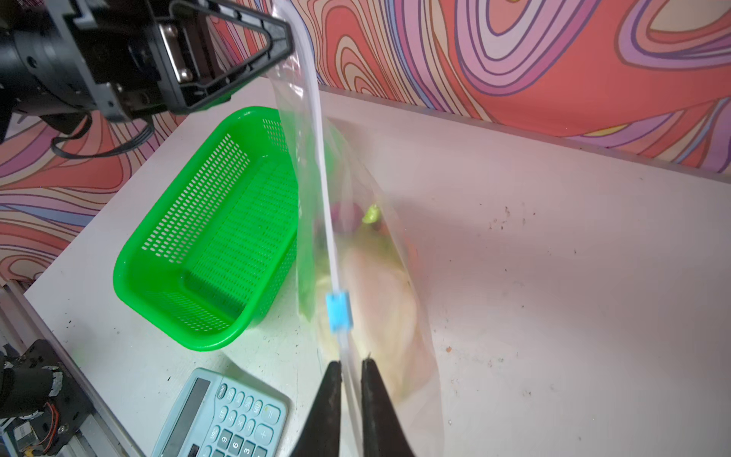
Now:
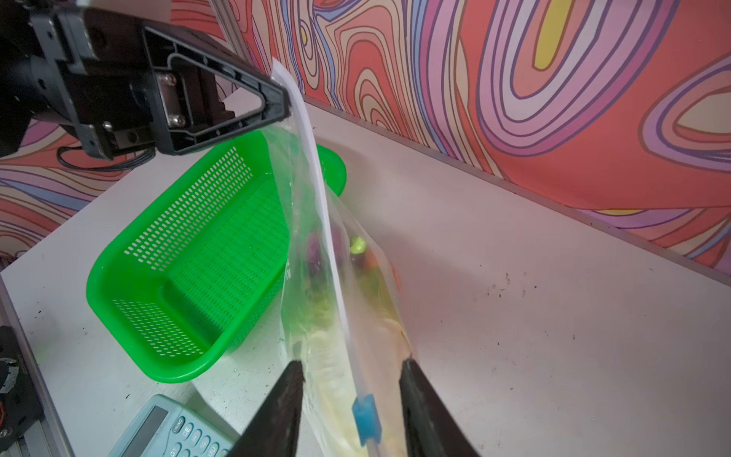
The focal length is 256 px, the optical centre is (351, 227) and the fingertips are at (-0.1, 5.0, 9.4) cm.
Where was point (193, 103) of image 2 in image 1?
[197, 56]
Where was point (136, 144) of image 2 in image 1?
[148, 107]
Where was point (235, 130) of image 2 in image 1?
[244, 74]
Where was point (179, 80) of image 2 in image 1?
[180, 31]
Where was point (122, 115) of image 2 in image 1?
[130, 76]
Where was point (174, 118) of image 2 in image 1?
[182, 72]
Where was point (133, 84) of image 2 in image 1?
[132, 47]
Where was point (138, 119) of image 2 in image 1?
[144, 80]
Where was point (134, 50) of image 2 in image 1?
[135, 1]
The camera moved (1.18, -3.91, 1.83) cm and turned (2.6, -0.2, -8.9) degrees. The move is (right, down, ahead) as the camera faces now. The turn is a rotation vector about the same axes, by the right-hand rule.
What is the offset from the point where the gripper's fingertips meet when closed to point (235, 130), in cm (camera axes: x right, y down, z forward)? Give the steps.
Match in image 1: (244, 74)
Lens distortion: small, but non-square pixels can throw off triangulation
Depth ~ 16.1 cm
Right of the camera ~ -7.2 cm
Down from the camera ~ -5.7 cm
From the fingertips = (right, down, depth) - fingertips = (-7.2, -5.7, 16.1) - (-0.1, 5.0, 9.4) = (-7.1, -10.7, 6.7) cm
Between the fingers? no
